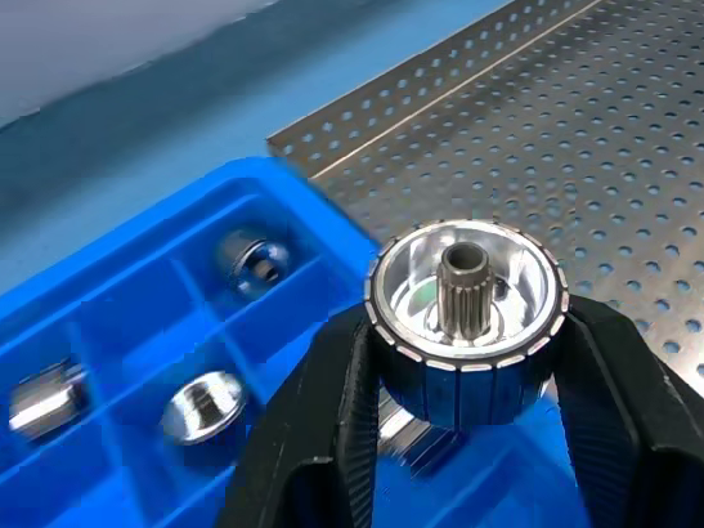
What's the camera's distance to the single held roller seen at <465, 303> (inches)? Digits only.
3.3
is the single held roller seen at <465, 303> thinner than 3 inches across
yes
